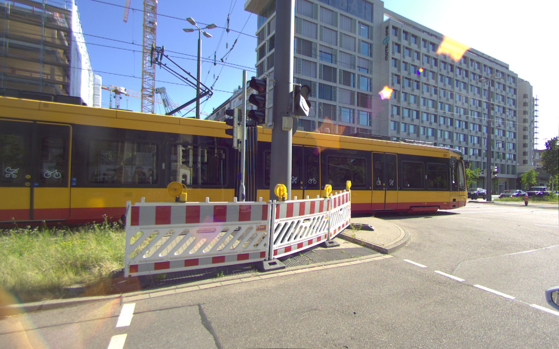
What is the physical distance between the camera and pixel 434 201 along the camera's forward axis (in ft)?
46.0

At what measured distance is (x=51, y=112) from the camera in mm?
7277

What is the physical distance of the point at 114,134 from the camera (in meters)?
7.87

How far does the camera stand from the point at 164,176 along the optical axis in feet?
28.3

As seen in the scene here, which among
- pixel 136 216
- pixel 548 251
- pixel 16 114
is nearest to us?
pixel 136 216

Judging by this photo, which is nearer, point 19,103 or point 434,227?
point 19,103

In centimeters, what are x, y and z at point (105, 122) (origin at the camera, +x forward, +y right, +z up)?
(779, -479, 141)

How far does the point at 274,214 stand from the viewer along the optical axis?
16.4ft

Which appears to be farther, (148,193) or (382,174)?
(382,174)

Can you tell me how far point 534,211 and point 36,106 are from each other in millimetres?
21802

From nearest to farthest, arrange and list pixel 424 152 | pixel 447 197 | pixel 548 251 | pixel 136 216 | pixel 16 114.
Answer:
1. pixel 136 216
2. pixel 548 251
3. pixel 16 114
4. pixel 424 152
5. pixel 447 197

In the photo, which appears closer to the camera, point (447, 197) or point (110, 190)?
point (110, 190)

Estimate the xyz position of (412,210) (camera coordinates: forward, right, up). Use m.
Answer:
(13.92, 6.33, -1.56)

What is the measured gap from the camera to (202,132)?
9.03 metres

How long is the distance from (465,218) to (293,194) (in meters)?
7.24

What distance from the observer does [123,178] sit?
311 inches

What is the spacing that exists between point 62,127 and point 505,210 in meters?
19.6

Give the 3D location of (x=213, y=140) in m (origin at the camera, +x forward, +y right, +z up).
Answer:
(9.24, -2.20, 1.13)

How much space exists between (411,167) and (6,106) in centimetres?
1412

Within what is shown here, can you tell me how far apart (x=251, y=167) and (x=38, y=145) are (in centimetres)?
571

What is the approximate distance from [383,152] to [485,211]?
283 inches

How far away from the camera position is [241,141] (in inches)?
324

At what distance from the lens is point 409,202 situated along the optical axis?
1341 centimetres
